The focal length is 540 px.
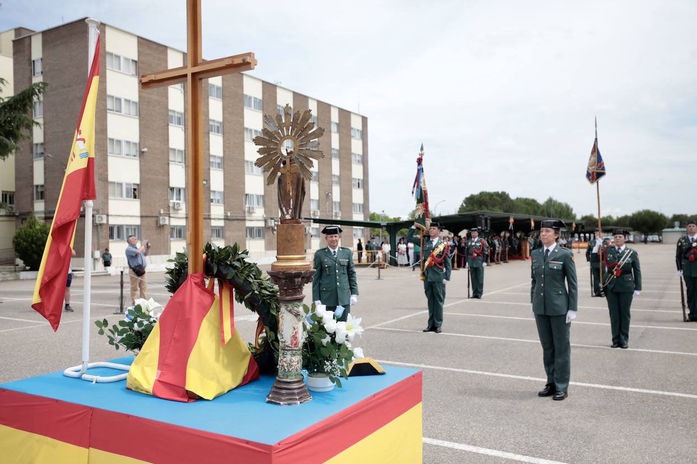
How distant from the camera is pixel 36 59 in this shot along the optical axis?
37.1 metres

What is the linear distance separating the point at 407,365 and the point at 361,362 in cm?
431

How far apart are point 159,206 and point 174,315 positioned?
122ft

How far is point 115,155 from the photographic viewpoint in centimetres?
3568

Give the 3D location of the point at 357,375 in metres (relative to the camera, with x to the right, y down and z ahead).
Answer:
(0.06, 0.97, 3.61)

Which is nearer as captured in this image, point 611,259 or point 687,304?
point 611,259

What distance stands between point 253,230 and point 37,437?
43.9m

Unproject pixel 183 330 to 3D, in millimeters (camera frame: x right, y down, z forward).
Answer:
(-1012, 603, 3312)

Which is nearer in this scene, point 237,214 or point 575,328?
point 575,328

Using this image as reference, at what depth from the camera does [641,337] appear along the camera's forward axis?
32.9 ft

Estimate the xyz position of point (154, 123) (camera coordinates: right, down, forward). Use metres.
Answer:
(-13.70, -7.68, 38.33)

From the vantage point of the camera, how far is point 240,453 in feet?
8.14

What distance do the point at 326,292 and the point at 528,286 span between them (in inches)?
576

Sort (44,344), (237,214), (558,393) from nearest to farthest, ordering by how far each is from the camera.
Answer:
(558,393) → (44,344) → (237,214)

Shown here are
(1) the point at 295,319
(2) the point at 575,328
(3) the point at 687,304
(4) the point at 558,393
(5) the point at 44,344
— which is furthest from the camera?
(3) the point at 687,304

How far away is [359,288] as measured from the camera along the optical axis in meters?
20.7

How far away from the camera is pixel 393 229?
36.2 metres

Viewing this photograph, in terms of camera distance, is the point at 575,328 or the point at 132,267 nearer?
the point at 575,328

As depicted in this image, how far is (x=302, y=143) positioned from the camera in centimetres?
329

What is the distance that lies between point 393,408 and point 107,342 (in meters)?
7.42

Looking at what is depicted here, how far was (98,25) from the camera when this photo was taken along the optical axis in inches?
173

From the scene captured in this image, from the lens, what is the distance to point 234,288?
11.7 ft

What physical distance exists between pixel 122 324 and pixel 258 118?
45.5 metres
